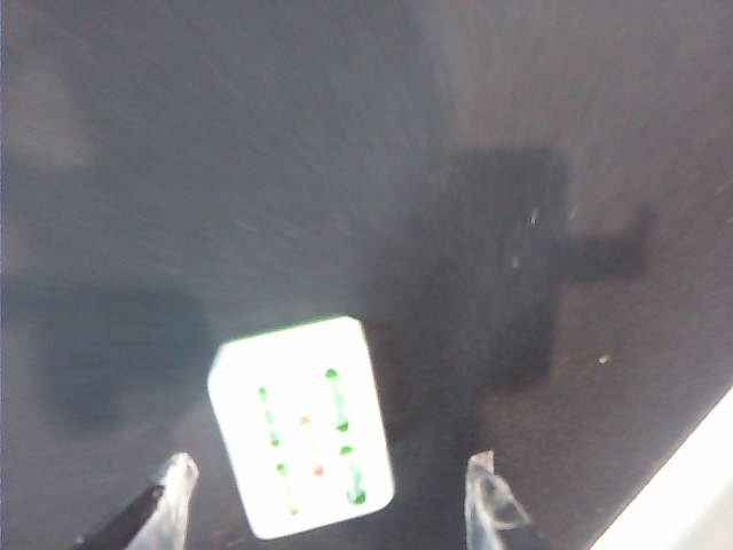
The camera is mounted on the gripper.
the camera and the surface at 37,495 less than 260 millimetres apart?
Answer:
Yes.
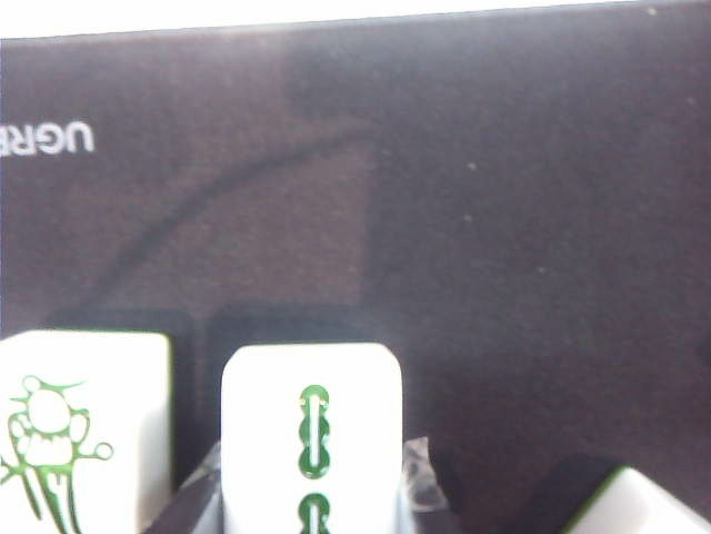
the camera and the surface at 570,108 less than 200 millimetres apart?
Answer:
Yes.
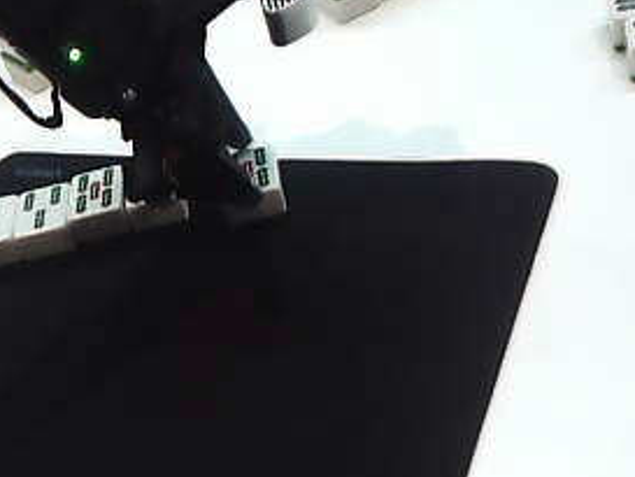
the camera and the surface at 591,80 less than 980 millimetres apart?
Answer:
Yes.
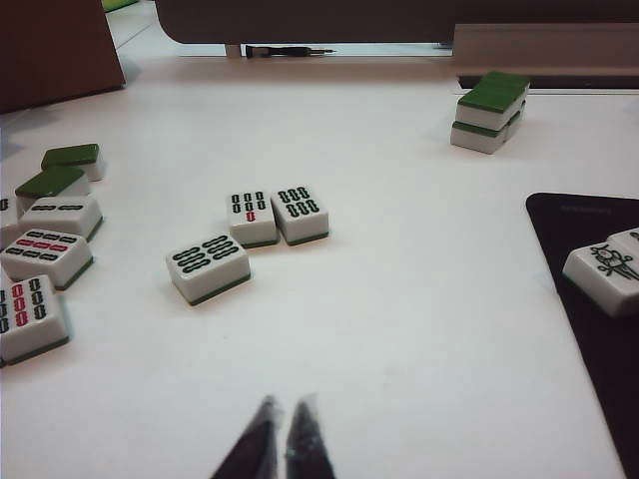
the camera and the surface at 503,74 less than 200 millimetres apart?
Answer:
No.
